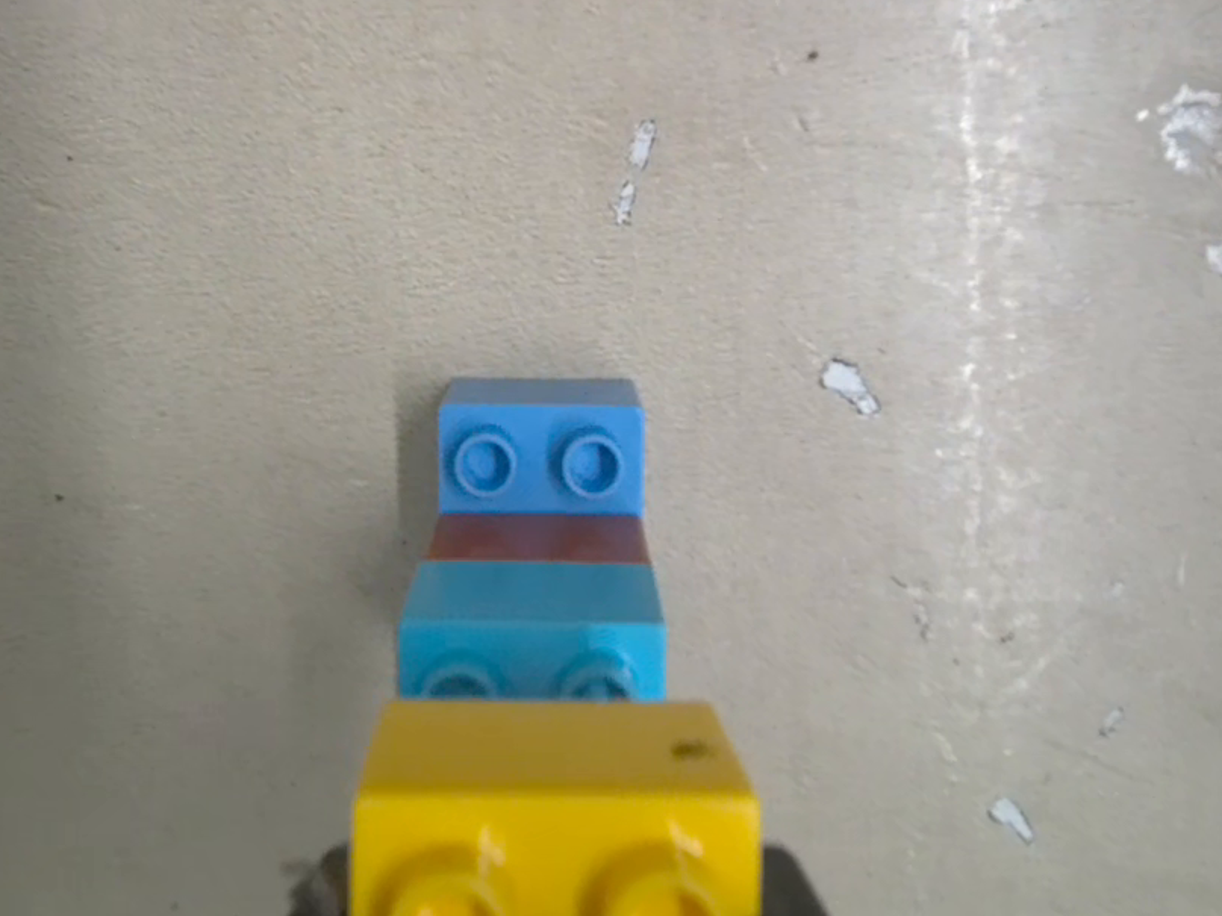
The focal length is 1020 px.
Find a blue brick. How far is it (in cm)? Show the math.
Position in the image: (539, 447)
Endpoints: (437, 445), (643, 447)
Span in pixels = sqrt((643 - 437)**2 + (447 - 445)**2) = 206 px
True span ~ 3.0 cm
Depth = focal length * true span / span in pixels = 1020 * 3.0 / 206 = 14.9 cm
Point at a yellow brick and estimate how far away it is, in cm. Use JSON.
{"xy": [559, 869], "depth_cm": 7.3}
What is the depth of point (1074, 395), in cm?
17.0
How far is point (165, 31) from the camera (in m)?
0.161
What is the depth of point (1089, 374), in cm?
17.0
